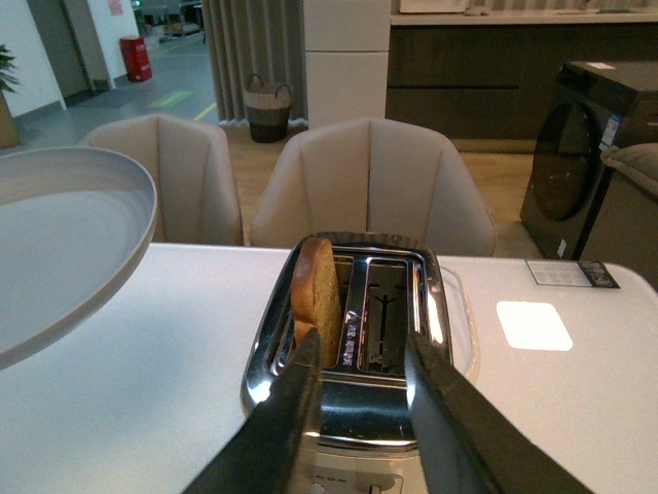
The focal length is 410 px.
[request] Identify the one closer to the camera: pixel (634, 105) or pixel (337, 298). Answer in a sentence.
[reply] The closer one is pixel (337, 298).
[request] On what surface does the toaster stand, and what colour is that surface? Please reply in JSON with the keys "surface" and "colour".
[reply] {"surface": "table", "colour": "white"}
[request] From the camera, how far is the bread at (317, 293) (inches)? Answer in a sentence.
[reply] Its depth is about 12.8 inches.
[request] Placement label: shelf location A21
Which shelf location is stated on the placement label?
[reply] Shelf location A21
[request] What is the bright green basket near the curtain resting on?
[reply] The basket near the curtain is not bright green but dark with a lighter top, and it rests on the floor.
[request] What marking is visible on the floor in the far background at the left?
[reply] A yellow line is marked on the floor.
